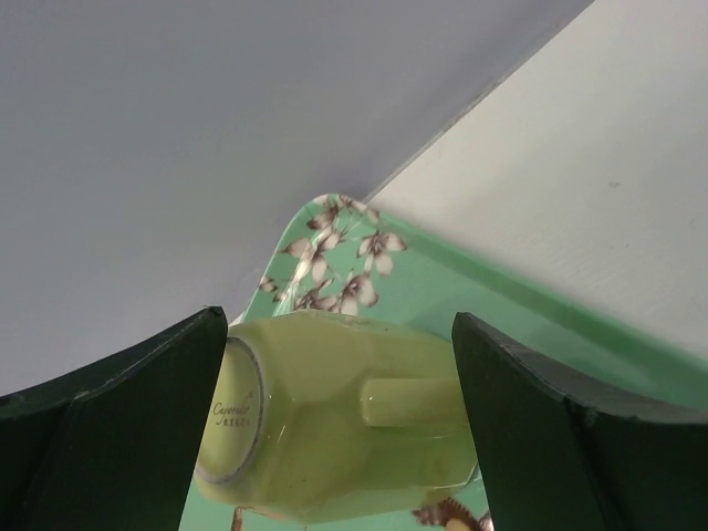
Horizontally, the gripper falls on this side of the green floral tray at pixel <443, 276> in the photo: left
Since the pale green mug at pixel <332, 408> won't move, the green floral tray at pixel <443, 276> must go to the left in the image to meet it.
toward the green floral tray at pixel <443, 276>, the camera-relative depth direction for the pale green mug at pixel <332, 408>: farther
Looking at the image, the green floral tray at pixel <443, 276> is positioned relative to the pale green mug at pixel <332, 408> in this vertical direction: up.
